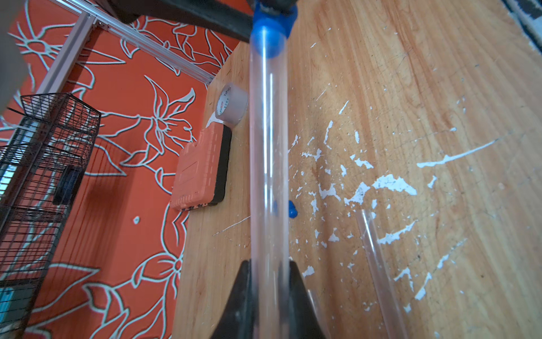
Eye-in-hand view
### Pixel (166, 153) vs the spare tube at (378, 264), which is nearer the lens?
spare tube at (378, 264)

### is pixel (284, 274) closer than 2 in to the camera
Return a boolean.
False

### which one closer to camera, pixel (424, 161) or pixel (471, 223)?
pixel (471, 223)

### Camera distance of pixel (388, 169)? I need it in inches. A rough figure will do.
8

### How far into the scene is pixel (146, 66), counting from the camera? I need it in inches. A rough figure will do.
28

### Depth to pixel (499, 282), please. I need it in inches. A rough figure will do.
5

